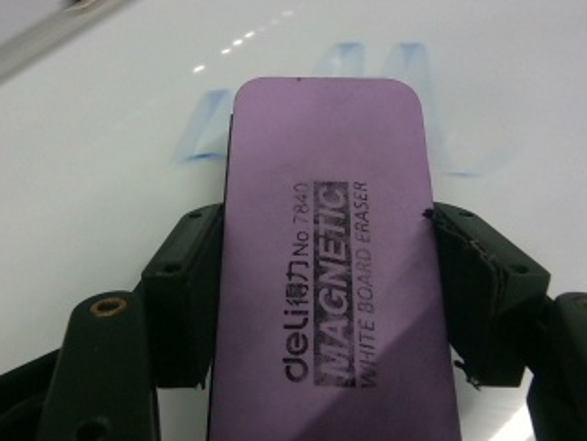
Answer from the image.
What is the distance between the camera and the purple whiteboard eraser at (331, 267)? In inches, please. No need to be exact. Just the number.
3

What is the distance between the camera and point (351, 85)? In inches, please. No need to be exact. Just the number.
4

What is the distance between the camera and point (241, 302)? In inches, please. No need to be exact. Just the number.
3

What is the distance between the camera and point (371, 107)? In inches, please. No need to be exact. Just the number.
4

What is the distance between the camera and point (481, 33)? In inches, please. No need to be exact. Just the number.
6

